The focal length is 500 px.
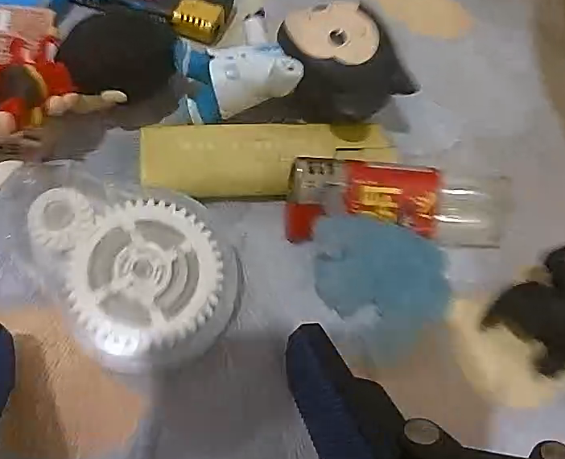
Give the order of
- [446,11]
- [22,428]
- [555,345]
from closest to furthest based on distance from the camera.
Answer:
[22,428] → [555,345] → [446,11]

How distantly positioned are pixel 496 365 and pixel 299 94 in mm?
103

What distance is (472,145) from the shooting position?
0.174 meters

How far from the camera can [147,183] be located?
0.134 metres

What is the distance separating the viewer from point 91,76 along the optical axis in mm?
131

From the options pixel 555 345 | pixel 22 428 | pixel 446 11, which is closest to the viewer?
pixel 22 428

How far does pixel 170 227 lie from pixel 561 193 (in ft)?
0.489

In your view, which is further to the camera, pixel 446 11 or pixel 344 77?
pixel 446 11

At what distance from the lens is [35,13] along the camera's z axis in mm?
142

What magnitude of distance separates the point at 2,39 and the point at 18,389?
108 millimetres

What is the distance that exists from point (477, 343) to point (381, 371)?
3.4 cm

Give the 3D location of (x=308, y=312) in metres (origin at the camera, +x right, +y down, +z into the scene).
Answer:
(0.008, 0.023, 0.138)

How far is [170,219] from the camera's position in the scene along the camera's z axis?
0.128m

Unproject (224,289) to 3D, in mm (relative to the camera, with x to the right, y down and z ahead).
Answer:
(-15, 16, 129)

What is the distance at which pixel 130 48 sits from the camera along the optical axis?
13.5cm

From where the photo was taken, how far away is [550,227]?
0.545ft

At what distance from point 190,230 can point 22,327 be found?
0.176 ft

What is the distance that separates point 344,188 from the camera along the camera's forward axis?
13.5 cm

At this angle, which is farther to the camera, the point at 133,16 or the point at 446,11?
the point at 446,11

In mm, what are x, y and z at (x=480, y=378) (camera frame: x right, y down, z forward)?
(63, 45, 139)

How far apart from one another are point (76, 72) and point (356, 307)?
10.2cm

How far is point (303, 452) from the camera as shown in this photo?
0.401 feet

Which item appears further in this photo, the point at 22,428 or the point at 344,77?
the point at 344,77
